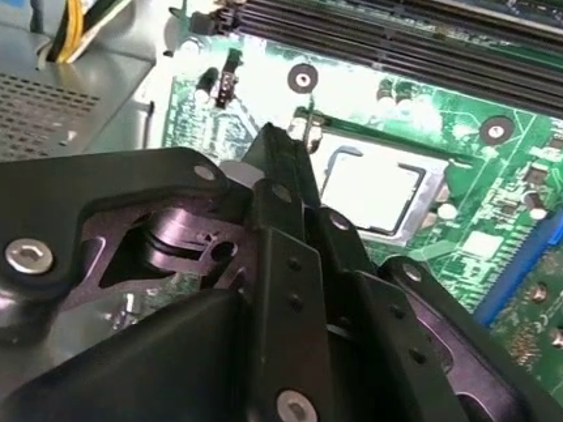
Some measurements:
3D dist the pale square @ x=376, y=190 to pixel x=316, y=230 - 9.6 cm
more distant of pixel x=11, y=140 / the pale square @ x=376, y=190 - The pale square @ x=376, y=190
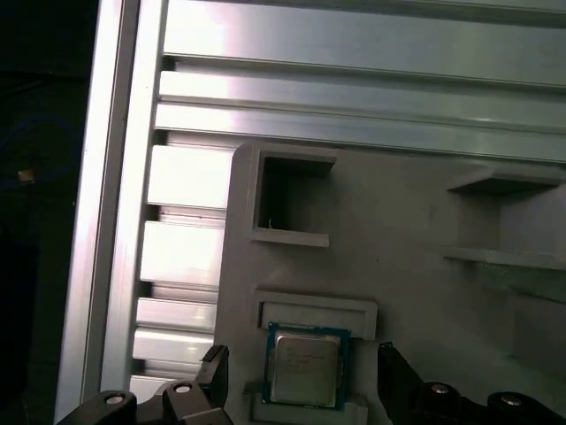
3D dist the open square pocket @ x=287, y=199 to the desk @ x=354, y=88 - 6.9 cm
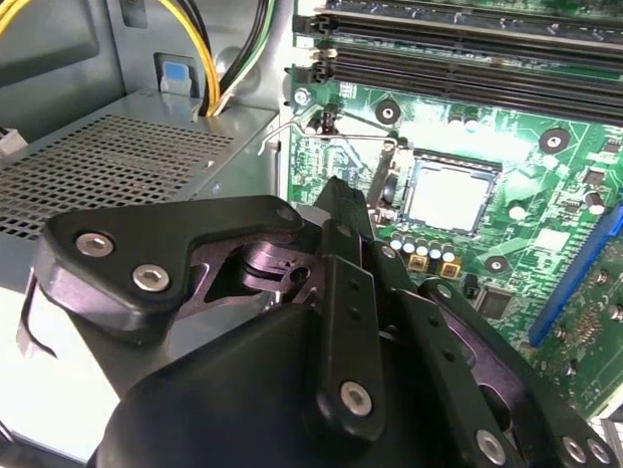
3D dist pixel x=61, y=171 to the grey power supply @ x=100, y=164 - 1.4 cm
